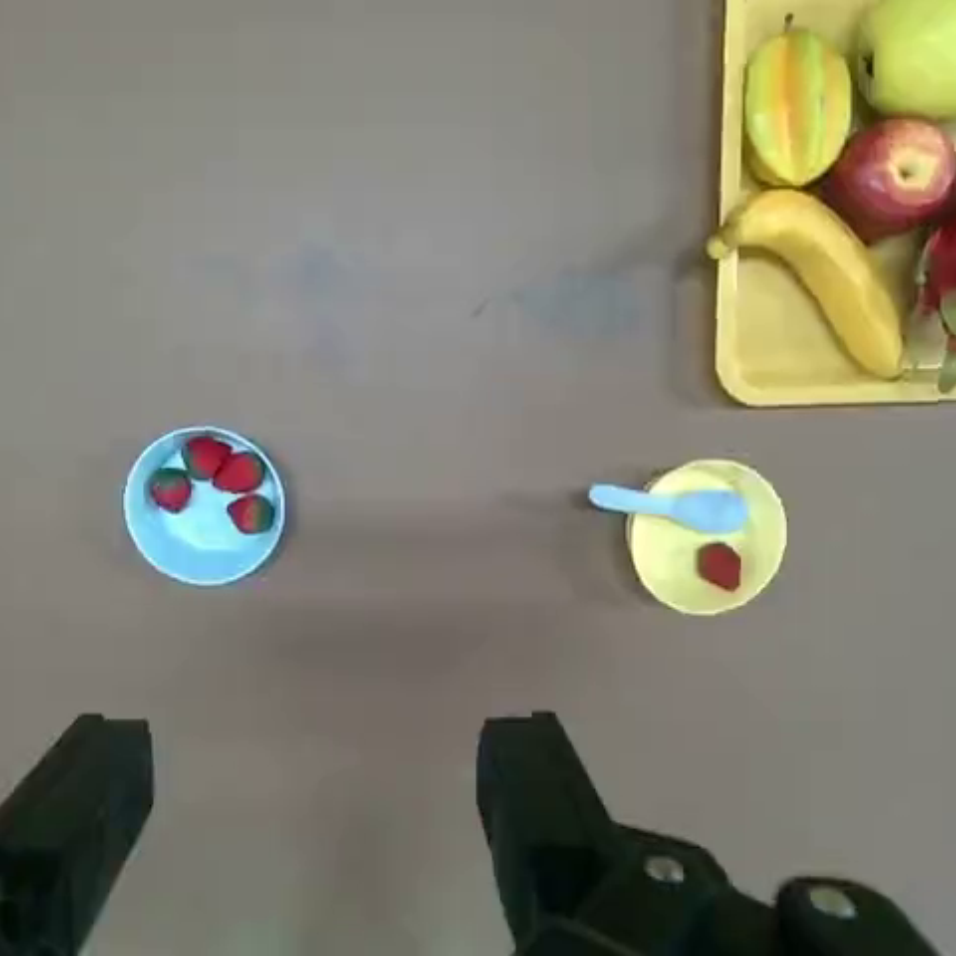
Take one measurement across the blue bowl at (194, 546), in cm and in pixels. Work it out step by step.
Real size ≈ 11.9 cm
Edges: (124, 505), (283, 505)
Size in the image = 283 − 124 = 159 px
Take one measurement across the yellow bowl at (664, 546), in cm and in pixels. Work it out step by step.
Real size ≈ 11.8 cm
Edges: (628, 537), (785, 537)
Size in the image = 785 − 628 = 157 px
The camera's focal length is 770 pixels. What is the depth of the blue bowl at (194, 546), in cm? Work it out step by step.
Distance from the camera = focal length × real size / size in the image = 770 × 11.9 / 159 = 57.6 cm
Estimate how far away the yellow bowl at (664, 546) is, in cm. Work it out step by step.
Distance from the camera = focal length × real size / size in the image = 770 × 11.8 / 157 = 57.9 cm
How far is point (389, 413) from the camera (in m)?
0.612
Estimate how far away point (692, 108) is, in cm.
58.0
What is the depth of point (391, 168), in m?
0.585
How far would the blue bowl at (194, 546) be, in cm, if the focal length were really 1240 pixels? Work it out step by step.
Distance from the camera = focal length × real size / size in the image = 1240 × 11.9 / 159 = 92.8 cm
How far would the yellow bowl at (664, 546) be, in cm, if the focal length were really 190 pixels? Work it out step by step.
Distance from the camera = focal length × real size / size in the image = 190 × 11.8 / 157 = 14.3 cm
